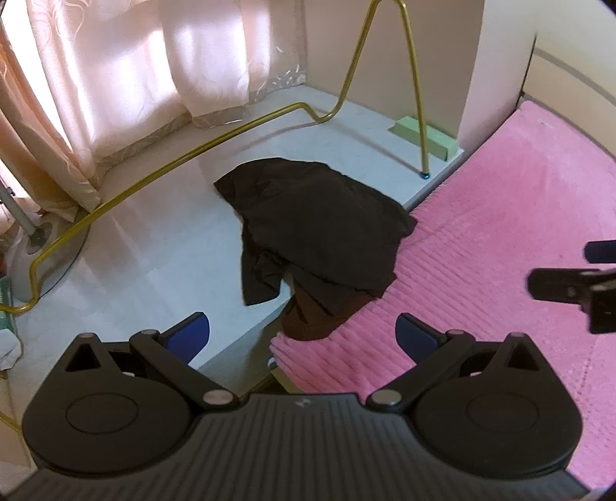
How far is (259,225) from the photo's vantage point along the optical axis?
1.852 ft

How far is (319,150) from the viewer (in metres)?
0.78

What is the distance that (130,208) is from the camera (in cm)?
67.6

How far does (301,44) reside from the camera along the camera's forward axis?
35.83 inches

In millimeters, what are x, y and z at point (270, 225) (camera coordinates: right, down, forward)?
(-72, -57, 557)

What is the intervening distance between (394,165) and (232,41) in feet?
2.18

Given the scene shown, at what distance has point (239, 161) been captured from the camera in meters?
0.76

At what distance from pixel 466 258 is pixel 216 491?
0.63 metres

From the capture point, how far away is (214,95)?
805mm

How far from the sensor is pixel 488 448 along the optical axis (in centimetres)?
4.0

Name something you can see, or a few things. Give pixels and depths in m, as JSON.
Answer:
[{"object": "pale ledge", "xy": [154, 262], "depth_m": 0.567}, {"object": "pink ribbed bedspread", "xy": [501, 239], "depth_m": 0.577}, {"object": "dark brown garment", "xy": [320, 235], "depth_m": 0.540}, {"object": "green block", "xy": [432, 137], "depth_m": 0.754}]

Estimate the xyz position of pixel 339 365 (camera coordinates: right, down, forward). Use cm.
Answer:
(5.3, 18.2, 44.4)

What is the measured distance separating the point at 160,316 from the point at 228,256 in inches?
7.33

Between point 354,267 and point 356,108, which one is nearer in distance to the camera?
point 354,267

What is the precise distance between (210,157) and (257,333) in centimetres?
55.4

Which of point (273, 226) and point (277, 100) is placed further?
point (277, 100)

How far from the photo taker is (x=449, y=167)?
75.9 centimetres

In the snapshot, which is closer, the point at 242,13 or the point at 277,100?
the point at 242,13
